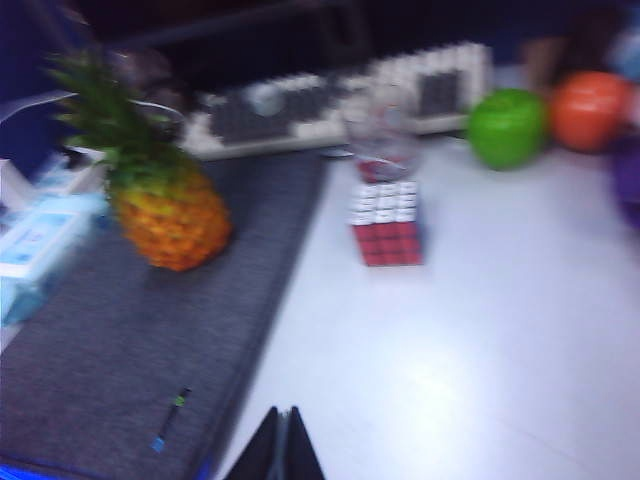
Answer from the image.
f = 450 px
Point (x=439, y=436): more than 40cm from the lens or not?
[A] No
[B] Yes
[A]
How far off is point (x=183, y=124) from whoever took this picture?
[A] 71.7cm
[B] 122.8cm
[A]
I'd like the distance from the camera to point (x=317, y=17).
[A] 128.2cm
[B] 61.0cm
[B]
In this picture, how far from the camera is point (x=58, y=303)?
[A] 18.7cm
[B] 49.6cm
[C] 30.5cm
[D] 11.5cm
[B]
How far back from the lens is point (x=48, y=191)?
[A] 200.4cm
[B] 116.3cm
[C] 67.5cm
[C]
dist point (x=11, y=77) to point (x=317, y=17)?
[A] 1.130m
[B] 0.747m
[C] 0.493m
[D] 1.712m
[C]
